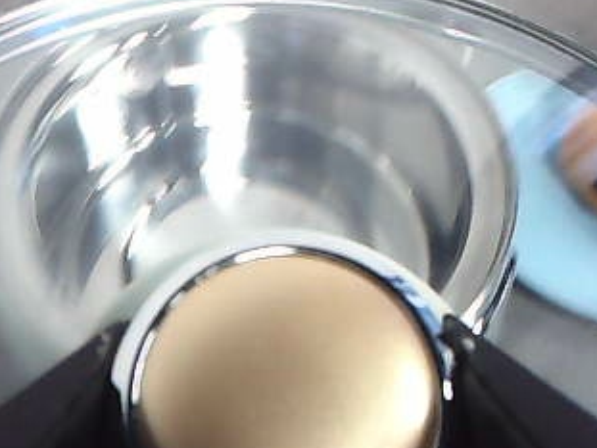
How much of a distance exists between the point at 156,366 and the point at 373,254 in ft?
0.103

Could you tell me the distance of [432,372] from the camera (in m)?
0.111

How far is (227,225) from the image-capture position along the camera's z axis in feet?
0.817

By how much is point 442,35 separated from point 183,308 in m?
0.123

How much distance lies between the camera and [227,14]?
0.206m

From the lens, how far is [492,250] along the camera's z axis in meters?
0.326

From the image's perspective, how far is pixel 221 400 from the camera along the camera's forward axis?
0.105m

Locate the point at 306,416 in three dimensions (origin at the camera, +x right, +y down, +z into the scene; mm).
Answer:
(1, 22, 104)

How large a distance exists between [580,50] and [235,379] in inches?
4.87

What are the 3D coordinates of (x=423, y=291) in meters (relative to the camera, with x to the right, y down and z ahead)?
(0.016, 0.009, 0.116)

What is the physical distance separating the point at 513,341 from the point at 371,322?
40.5 cm

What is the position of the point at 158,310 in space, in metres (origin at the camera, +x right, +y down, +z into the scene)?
(-0.018, 0.011, 0.111)

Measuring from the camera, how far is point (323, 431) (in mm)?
103

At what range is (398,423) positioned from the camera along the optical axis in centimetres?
10.5

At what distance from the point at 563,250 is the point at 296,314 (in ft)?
1.458

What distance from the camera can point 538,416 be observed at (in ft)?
0.325

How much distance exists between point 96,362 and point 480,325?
243 millimetres

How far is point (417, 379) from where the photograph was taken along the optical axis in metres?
0.108
